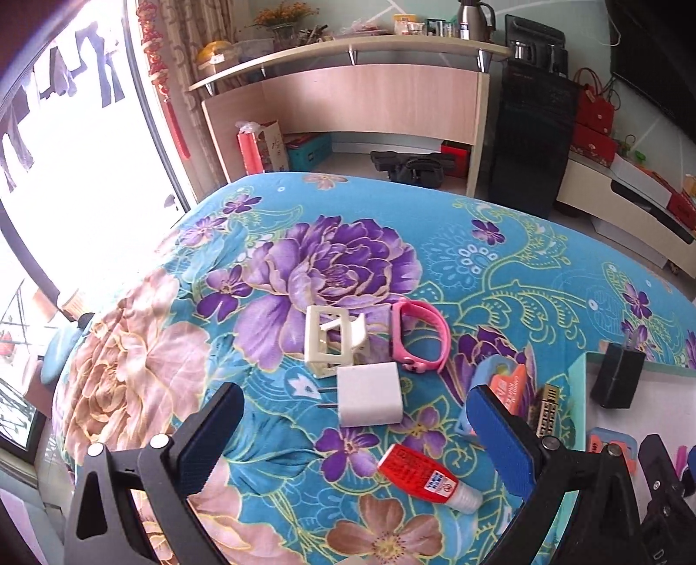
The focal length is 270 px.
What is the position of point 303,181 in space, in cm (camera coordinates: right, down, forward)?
(-8.3, -21.0, 40.7)

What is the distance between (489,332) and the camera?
0.21 meters

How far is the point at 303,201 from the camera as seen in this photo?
366 millimetres

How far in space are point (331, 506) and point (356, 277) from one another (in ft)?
0.68

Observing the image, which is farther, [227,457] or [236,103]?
[236,103]

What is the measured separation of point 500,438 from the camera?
0.08 m

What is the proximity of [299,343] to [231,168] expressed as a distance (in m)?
1.39

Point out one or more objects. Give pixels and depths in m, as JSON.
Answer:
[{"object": "white charger", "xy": [370, 394], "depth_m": 0.168}, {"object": "red tube", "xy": [418, 472], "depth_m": 0.139}]

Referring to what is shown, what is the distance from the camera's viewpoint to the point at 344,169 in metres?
1.37

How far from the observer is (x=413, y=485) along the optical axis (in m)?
0.14

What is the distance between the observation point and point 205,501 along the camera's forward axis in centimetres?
14.0

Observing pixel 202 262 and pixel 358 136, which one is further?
pixel 358 136

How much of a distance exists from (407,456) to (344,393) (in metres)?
0.06

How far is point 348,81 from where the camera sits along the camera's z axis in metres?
1.00

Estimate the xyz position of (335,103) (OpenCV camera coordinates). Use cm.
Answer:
(-9.4, -108.8, 112.7)

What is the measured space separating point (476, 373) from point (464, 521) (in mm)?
114

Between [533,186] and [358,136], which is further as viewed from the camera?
[358,136]

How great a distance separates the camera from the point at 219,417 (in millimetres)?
85
